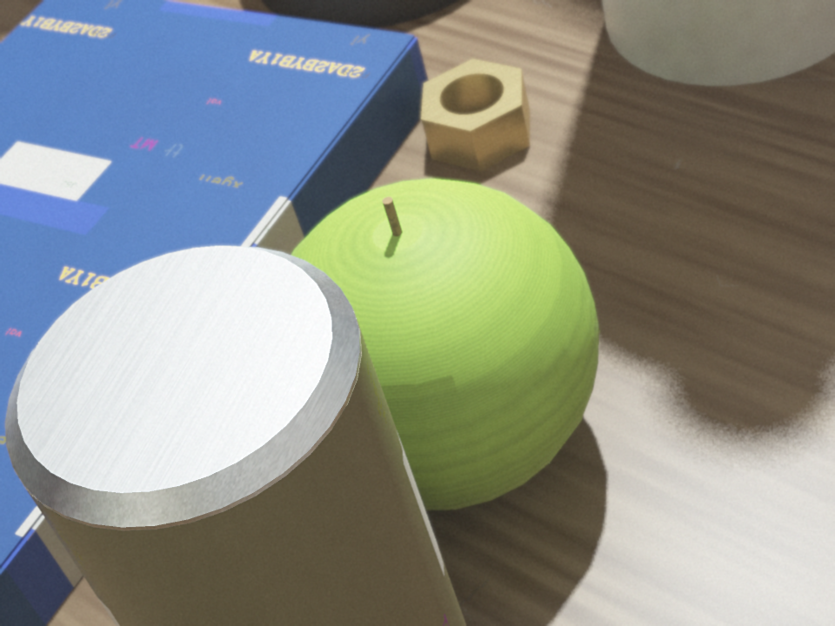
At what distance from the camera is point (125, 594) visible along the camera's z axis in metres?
0.262

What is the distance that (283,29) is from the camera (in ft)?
1.649

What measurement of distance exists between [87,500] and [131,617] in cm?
3.4

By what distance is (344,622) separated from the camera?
0.275 metres

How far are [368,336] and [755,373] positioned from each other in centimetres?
11.6

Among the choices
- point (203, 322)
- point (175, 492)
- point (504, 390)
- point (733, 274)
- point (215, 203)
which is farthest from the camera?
point (215, 203)

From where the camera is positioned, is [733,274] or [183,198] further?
[183,198]

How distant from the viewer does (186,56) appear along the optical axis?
0.504 m

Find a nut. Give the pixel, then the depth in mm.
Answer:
(480, 129), 460 mm

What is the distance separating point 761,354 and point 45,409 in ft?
0.674

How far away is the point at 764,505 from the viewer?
36.1 centimetres

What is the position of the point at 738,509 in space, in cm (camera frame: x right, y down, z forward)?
(7.8, 4.8, 36.2)

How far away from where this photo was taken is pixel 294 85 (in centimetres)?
47.8

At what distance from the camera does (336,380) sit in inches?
9.98

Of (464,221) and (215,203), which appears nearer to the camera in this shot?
(464,221)

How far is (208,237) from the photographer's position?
1.426 ft

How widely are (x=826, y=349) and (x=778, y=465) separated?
4.0 cm

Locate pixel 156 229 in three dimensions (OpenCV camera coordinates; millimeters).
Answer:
(-78, -25, 442)
